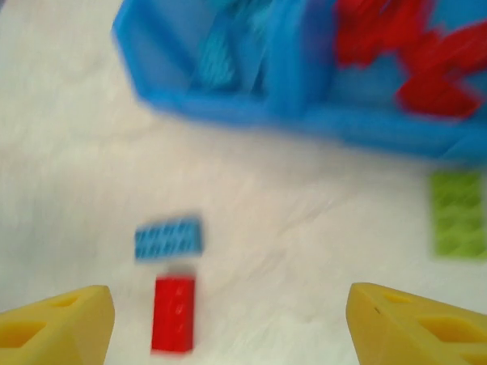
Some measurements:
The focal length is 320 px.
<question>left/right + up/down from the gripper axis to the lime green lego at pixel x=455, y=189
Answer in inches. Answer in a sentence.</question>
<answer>In gripper coordinates, pointing the fingers straight at the lime green lego at pixel x=455, y=189 calls for a shift of 6.5 inches right and 1.3 inches down.</answer>
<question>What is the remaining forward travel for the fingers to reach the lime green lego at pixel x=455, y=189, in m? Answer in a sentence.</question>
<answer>For the fingertips to be even with the lime green lego at pixel x=455, y=189, the arm must advance 0.134 meters.</answer>
